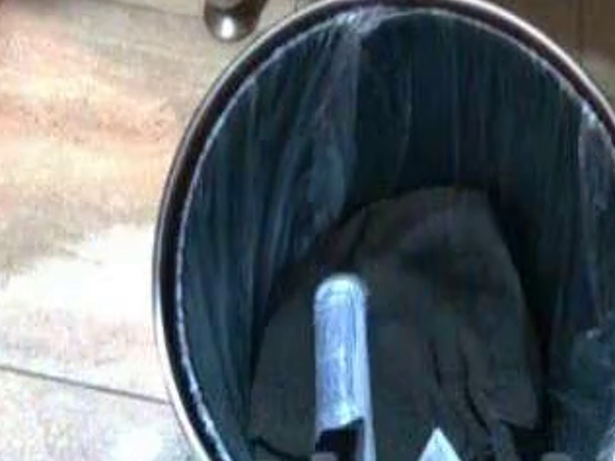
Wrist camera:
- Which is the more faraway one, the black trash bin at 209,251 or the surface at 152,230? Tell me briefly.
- The surface at 152,230 lies farther out.
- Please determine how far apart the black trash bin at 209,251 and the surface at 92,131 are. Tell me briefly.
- That's roughly 0.358 meters.
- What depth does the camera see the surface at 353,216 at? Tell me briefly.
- I'd estimate 0.478 meters.
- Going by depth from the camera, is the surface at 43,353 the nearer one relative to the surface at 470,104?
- no
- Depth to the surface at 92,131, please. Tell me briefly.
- 0.653 meters.
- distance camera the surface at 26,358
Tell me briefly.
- I'd estimate 0.578 meters.
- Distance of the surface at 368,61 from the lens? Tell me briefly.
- I'd say 0.367 meters.
